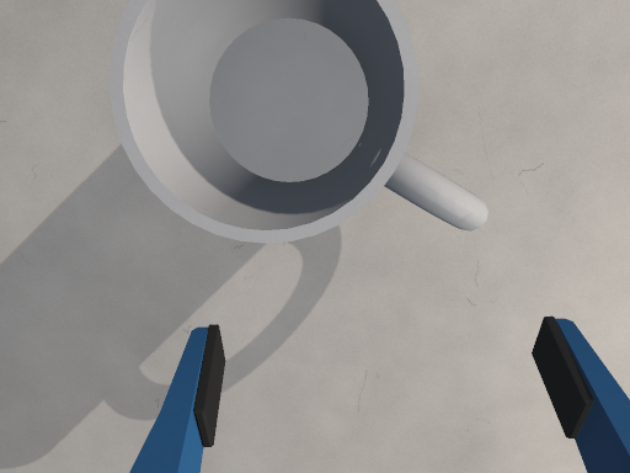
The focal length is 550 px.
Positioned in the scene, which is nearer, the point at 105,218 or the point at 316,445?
the point at 105,218

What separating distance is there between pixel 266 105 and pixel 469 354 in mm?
133

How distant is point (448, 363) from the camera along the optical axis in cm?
23.5

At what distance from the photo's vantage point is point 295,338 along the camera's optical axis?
0.234 metres

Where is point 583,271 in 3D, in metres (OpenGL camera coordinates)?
(0.110, -0.014, -0.226)

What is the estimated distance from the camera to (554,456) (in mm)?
244

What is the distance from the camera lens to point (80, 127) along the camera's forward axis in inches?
8.50

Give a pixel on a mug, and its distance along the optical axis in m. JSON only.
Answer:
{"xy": [273, 113], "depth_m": 0.210}

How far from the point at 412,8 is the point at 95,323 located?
18.0 cm

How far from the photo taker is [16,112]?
21.5cm

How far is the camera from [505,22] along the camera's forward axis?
0.206m

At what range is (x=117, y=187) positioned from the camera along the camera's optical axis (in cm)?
22.1

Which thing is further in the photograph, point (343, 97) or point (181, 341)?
point (181, 341)

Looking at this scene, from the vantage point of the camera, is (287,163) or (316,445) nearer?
(287,163)

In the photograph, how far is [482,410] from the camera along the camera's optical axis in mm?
240

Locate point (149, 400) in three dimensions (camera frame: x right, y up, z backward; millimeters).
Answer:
(-72, -72, -241)

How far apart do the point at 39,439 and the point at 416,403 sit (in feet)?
0.549

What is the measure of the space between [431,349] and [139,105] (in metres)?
0.159
